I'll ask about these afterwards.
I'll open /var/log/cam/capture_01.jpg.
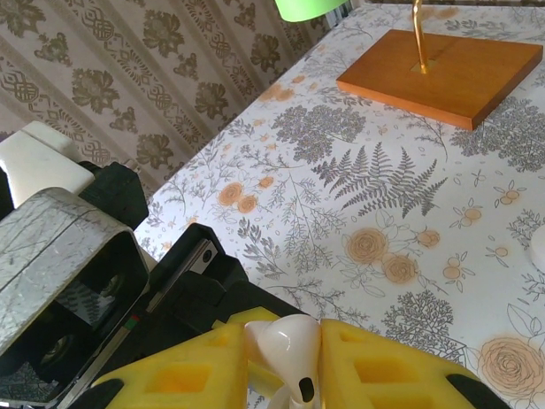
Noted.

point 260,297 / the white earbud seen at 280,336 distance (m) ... 0.048
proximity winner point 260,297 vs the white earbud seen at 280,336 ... white earbud seen at 280,336
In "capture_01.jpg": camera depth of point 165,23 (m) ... 0.554
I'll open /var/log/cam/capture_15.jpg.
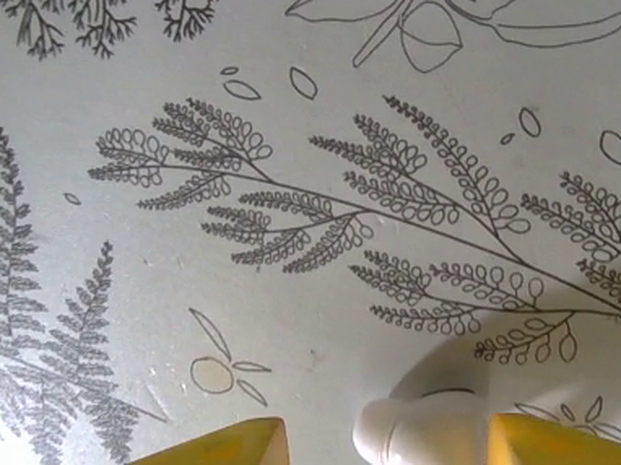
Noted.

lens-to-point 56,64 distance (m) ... 0.110
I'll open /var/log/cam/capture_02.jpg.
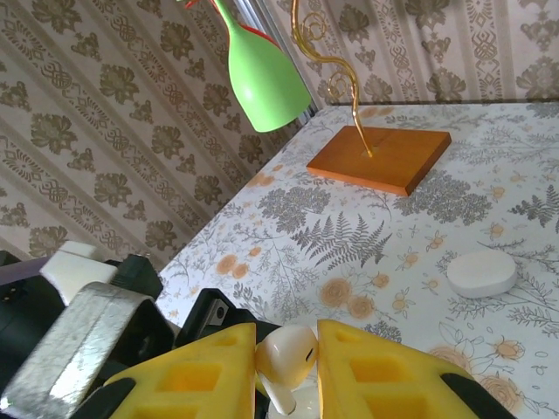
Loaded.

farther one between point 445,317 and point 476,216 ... point 476,216
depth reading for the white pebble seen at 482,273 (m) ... 0.319
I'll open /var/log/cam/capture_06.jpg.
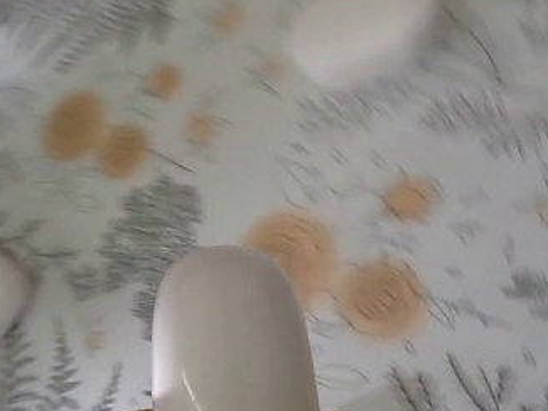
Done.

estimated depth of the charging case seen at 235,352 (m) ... 0.076
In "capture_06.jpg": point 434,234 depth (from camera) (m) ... 0.238
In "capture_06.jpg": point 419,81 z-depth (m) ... 0.261
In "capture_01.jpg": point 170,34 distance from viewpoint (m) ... 0.567
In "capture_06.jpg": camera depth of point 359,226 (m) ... 0.251
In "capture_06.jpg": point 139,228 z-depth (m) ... 0.295
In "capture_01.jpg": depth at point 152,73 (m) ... 0.576
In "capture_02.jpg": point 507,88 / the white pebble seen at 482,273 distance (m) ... 0.338
